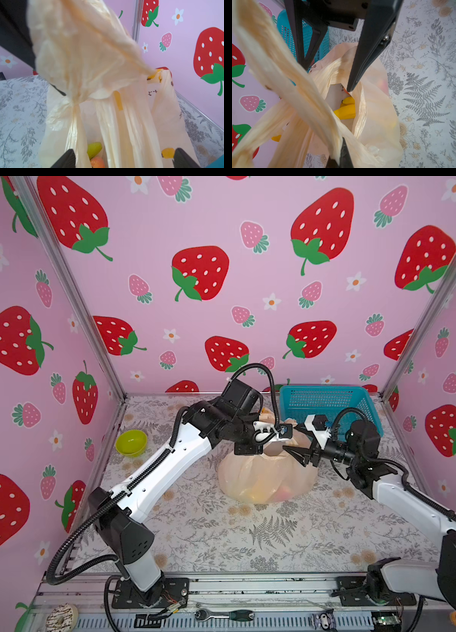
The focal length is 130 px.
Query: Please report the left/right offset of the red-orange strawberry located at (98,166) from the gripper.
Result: 5.8cm left
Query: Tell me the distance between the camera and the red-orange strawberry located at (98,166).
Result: Approximately 29.5cm
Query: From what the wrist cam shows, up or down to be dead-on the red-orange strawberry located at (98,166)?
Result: Down
